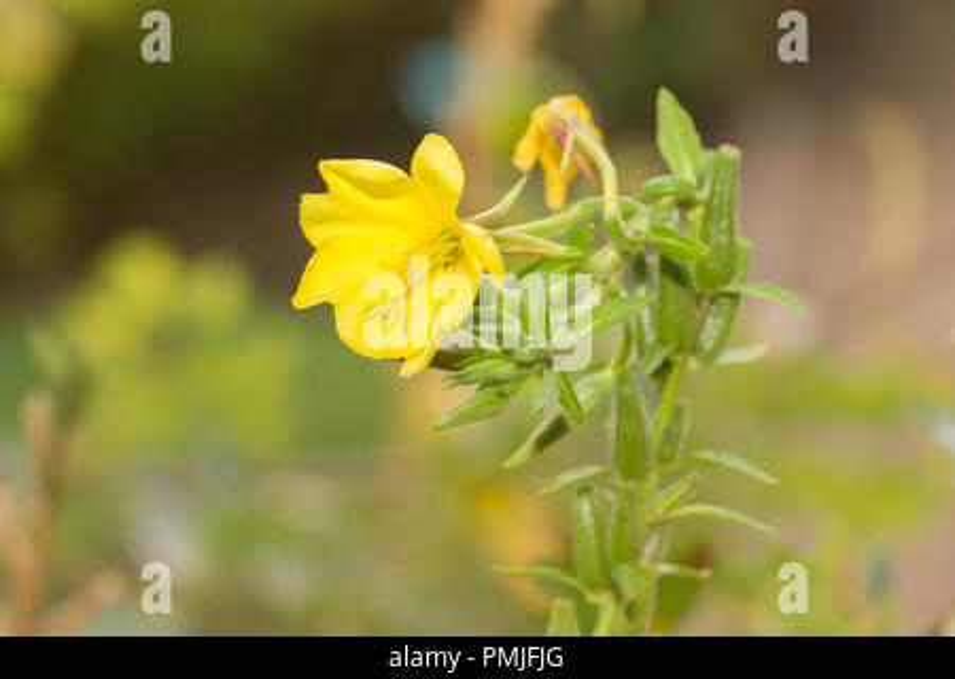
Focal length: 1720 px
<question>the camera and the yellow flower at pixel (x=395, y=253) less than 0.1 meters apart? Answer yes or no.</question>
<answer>no</answer>
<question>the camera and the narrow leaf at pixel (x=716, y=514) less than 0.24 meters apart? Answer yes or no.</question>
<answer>no</answer>
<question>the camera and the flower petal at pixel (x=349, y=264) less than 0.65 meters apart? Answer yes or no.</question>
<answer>yes</answer>
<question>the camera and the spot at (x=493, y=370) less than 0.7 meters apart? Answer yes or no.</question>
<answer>yes</answer>
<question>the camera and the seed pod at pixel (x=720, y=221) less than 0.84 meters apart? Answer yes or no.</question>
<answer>yes</answer>
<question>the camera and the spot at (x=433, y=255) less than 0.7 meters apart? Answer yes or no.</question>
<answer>yes</answer>
